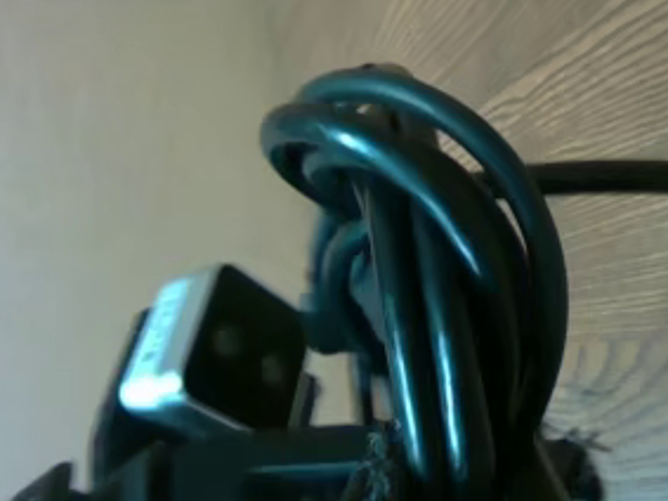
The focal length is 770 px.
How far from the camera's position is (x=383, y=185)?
89 mm

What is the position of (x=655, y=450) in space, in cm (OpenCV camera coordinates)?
(16.7, 10.5, 38.5)

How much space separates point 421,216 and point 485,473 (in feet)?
0.092

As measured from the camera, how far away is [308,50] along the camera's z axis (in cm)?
83.2

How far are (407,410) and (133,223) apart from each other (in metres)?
0.821

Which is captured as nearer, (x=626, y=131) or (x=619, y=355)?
(x=626, y=131)

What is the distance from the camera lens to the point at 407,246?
0.086 meters

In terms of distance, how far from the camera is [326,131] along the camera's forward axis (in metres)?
0.092

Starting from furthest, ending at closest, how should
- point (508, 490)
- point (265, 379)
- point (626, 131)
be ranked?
point (626, 131), point (265, 379), point (508, 490)

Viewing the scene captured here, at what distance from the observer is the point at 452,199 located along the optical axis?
83 millimetres

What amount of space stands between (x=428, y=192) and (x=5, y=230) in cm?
81.9

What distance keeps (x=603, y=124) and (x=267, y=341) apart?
229 millimetres

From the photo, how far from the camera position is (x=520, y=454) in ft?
0.270

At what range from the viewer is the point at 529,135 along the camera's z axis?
439 millimetres

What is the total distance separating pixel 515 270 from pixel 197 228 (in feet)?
2.683

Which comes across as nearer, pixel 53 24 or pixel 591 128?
pixel 591 128

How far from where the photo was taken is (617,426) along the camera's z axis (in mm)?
415

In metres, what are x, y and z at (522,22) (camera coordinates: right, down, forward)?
(0.108, -0.131, 0.422)

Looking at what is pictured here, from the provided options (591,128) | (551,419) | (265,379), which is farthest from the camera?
(551,419)

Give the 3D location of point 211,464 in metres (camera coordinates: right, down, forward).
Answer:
(-0.024, 0.044, 0.170)

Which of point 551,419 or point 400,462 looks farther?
point 551,419

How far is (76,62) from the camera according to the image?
87.2 cm

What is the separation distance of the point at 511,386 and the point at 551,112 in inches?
14.05
